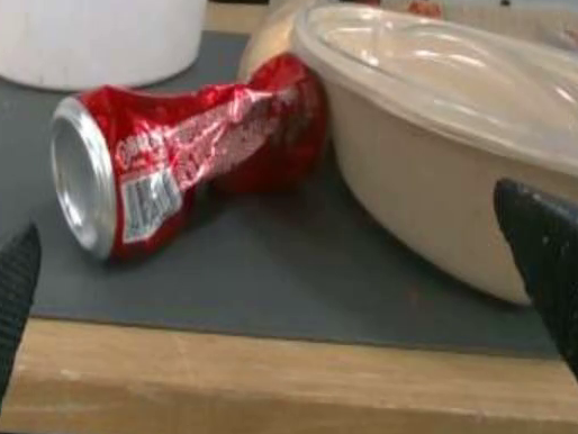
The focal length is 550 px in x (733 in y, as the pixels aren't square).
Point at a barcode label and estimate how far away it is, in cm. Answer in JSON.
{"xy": [148, 197], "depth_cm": 23.7}
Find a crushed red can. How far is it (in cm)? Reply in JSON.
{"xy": [134, 155], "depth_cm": 23.3}
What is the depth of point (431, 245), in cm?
23.3
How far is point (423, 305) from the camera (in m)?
0.24
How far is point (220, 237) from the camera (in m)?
0.27
